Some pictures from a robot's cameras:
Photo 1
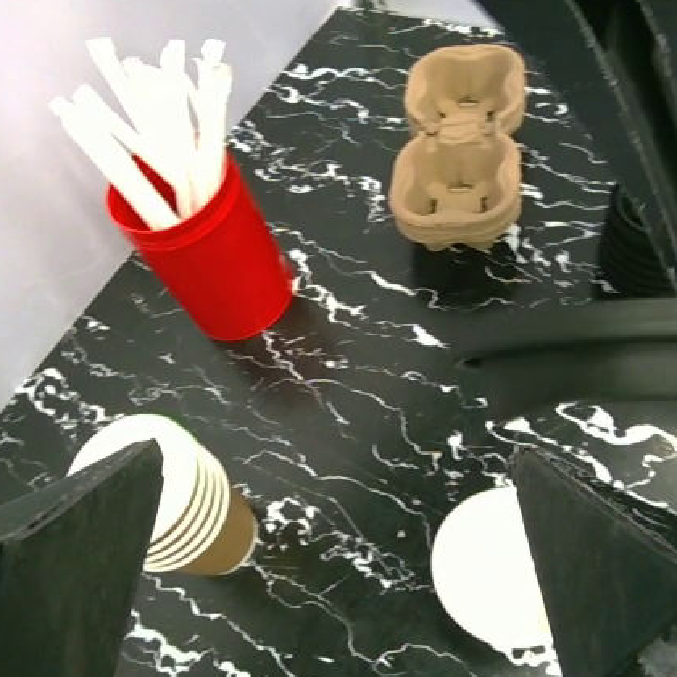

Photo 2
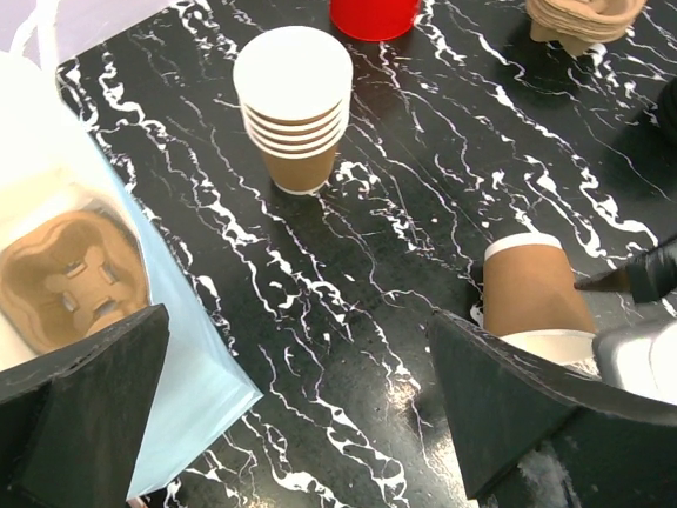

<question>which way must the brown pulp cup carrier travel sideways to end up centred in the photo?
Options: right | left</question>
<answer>right</answer>
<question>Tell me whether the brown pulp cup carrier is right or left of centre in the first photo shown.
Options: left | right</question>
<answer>right</answer>
